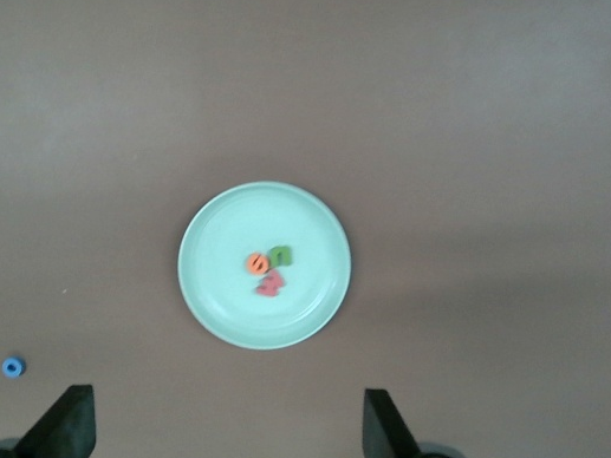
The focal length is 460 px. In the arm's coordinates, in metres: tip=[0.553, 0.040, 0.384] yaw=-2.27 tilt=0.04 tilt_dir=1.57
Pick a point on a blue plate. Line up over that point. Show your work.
Blue plate: pixel (264, 215)
Where the gripper would land: (260, 236)
Gap right in the picture: about 0.005 m
Gap up in the picture: about 0.025 m
Picture right, in the arm's axes = (cos(yaw), sin(yaw)) = (cos(-2.27), sin(-2.27)) = (-0.644, -0.765)
Picture up, in the arm's axes = (-sin(yaw), cos(yaw)) = (0.765, -0.644)
Move = gap right * picture right + gap up * picture up = 0.005 * (-0.644, -0.765) + 0.025 * (0.765, -0.644) = (0.016, -0.020) m
Goal = tip + move = (0.553, 0.040) + (0.016, -0.020) = (0.569, 0.020) m
Length of the move = sqrt(0.016^2 + (-0.020)^2) = 0.026 m
Already lined up (within 0.02 m)? 0.026 >= 0.02, so no
